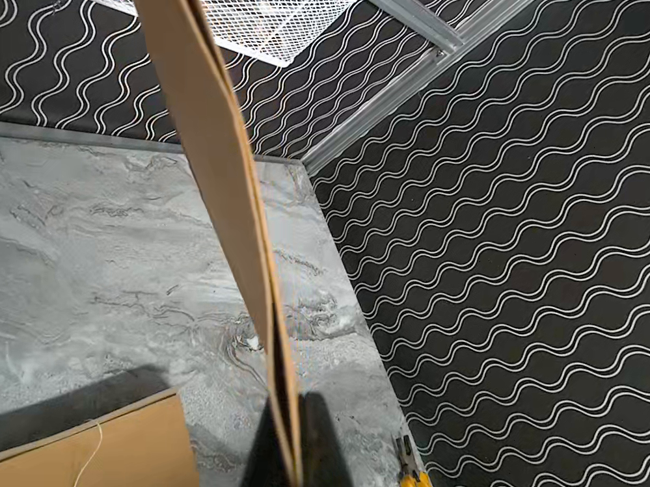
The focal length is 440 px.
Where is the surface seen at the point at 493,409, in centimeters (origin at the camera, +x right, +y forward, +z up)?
(28.5, 81.5, -25.7)

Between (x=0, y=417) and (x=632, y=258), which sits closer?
(x=0, y=417)

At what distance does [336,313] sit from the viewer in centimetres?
85.0

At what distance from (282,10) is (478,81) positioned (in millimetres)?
537

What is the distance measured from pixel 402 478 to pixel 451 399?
16.0cm

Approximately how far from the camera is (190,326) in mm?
606

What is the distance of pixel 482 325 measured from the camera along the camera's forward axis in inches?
32.25

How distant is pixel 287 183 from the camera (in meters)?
0.91

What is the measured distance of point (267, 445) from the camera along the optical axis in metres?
0.08

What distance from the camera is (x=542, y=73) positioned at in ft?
2.42

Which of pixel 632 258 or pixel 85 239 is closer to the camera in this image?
pixel 85 239

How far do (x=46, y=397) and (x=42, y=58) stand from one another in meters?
0.35

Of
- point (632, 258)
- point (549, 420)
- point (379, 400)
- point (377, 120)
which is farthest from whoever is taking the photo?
point (377, 120)

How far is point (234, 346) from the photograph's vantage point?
645 mm

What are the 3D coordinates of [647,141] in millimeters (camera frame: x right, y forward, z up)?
(470, 650, 144)

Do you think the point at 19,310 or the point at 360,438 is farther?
the point at 360,438

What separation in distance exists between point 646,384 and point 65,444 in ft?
2.42

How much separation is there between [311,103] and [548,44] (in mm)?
425

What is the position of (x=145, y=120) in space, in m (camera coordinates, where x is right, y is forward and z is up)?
(-0.285, 0.656, 0.184)

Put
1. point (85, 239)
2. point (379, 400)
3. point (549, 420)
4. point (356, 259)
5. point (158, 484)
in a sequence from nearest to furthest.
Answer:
point (158, 484)
point (85, 239)
point (549, 420)
point (379, 400)
point (356, 259)

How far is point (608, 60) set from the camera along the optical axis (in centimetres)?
67.5

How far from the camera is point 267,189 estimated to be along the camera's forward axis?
852mm

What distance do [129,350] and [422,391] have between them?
0.58 metres
